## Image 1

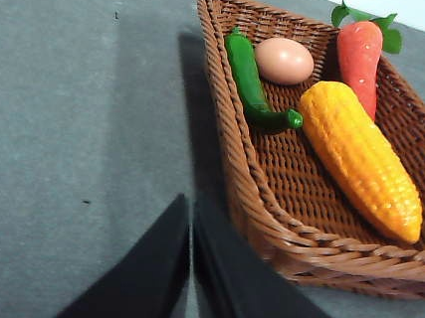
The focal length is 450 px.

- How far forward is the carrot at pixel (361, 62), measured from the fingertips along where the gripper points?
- approx. 29.8 centimetres
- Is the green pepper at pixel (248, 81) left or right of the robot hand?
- right
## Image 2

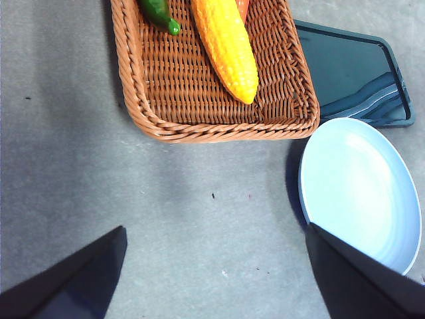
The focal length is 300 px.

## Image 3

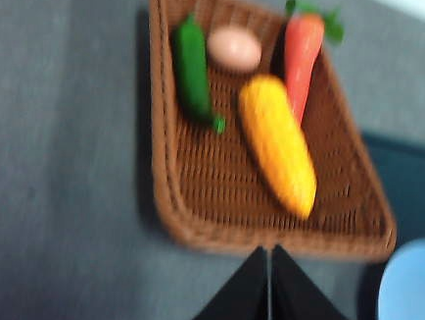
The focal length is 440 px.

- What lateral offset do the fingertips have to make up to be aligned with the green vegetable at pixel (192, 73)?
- left 7.1 centimetres
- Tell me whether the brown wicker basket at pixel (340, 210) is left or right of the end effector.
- right
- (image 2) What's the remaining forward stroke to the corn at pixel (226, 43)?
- approx. 22.3 centimetres
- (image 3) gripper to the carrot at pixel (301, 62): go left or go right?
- right
